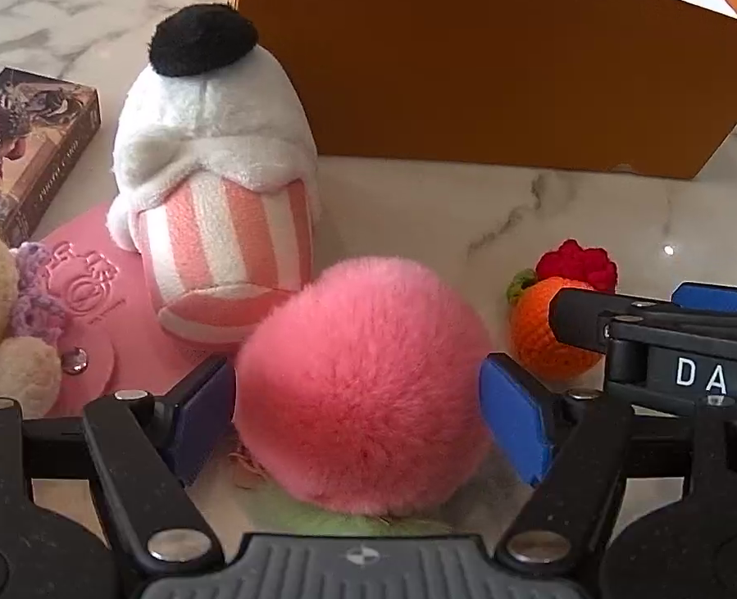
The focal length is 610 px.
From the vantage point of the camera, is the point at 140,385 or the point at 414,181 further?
the point at 414,181

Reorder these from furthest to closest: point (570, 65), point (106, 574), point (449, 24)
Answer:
point (570, 65) > point (449, 24) > point (106, 574)

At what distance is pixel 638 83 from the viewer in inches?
10.70

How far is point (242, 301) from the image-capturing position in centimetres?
17.1

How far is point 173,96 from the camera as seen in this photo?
174mm

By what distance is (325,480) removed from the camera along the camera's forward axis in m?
0.155

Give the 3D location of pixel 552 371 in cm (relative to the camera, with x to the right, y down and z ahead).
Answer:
(7.2, 3.0, 23.5)

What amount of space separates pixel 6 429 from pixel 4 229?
156mm

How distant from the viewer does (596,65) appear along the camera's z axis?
259mm

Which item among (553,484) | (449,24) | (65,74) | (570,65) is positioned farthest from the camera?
(65,74)

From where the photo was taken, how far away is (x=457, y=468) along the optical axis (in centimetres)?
16.5

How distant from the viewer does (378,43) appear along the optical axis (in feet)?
0.770

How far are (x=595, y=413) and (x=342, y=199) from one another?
20.1cm

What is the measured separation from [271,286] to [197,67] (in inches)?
2.75

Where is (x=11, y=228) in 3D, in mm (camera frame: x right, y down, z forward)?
(-140, -24, 210)

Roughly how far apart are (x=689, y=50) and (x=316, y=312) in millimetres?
234

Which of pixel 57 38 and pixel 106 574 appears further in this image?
pixel 57 38

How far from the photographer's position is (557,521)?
6.9 cm

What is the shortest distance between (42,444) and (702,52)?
1.035 ft

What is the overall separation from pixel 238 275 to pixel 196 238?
0.017 metres

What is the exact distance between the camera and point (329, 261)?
259 millimetres

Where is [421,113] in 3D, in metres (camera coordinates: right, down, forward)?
(0.025, -0.085, 0.273)
